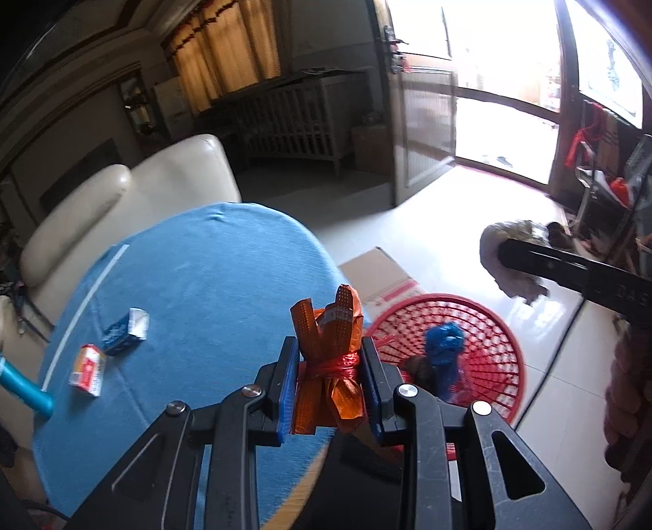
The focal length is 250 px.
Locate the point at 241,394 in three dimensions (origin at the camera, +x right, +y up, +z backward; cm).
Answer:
(-2.9, -3.9, -7.6)

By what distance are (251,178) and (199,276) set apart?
7.428 feet

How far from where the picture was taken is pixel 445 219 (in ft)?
4.478

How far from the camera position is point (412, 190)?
1.532 m

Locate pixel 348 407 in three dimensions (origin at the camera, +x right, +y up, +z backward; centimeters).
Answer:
(1.0, -5.3, -9.4)

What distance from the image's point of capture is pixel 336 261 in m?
1.289

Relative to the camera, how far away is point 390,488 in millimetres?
203

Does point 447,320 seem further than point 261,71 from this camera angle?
No

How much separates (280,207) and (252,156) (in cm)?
103.9

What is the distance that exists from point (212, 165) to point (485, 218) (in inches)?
60.16

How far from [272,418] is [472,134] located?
2.518 metres

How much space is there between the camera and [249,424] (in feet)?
0.222

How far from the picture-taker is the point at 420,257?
1200mm

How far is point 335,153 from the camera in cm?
175.7

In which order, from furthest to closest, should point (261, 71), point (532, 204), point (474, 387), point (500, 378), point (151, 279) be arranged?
point (261, 71), point (532, 204), point (151, 279), point (474, 387), point (500, 378)

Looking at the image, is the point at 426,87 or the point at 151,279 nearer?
the point at 151,279

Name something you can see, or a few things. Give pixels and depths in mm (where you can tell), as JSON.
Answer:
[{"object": "teal cylinder", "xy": [25, 387]}, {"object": "blue-covered table", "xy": [204, 265], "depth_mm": 431}, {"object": "cardboard box", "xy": [379, 273], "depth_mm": 580}, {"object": "red mesh basket", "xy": [489, 326]}, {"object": "cream leather armchair", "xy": [122, 196], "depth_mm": 579}, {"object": "orange foil wrapper", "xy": [326, 326], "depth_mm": 109}]

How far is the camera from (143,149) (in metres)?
3.142
